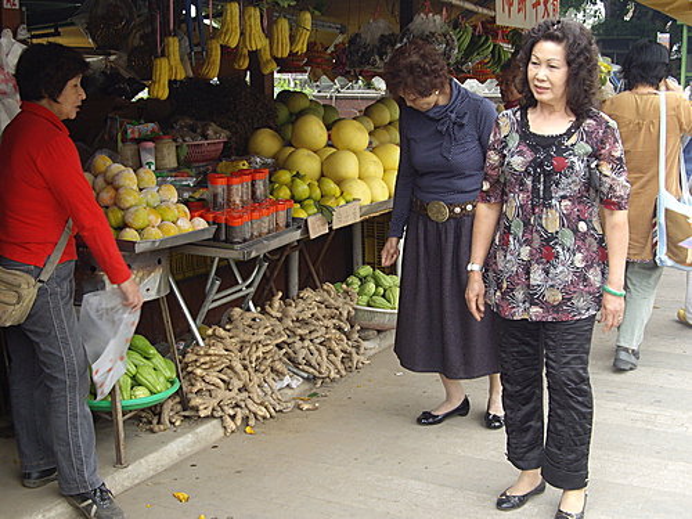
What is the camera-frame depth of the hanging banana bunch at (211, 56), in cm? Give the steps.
Opposite edges: (217, 39), (206, 79)
Real size across the line of sight ≈ 22.8 cm
Size in pixels = sqrt((217 - 206)^2 + (79 - 39)^2) = 41 px
Focal length ≈ 840 px
Distance = focal length * real size / size in pixels = 840 * 22.8 / 41 = 467.1 cm
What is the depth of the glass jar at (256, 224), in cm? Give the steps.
Opposite edges: (255, 206), (256, 238)
Real size across the line of sight ≈ 15.3 cm
Size in pixels = sqrt((256 - 255)^2 + (238 - 206)^2) = 32 px
Distance = focal length * real size / size in pixels = 840 * 15.3 / 32 = 401.6 cm
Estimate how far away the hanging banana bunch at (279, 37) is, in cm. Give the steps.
Opposite edges: (279, 16), (280, 58)
Real size across the line of sight ≈ 24.8 cm
Size in pixels = sqrt((280 - 279)^2 + (58 - 16)^2) = 42 px
Distance = focal length * real size / size in pixels = 840 * 24.8 / 42 = 496.0 cm
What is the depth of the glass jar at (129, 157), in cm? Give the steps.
Opposite edges: (129, 142), (129, 167)
Real size across the line of sight ≈ 12.5 cm
Size in pixels = 167 - 142 = 25 px
Distance = focal length * real size / size in pixels = 840 * 12.5 / 25 = 420.0 cm
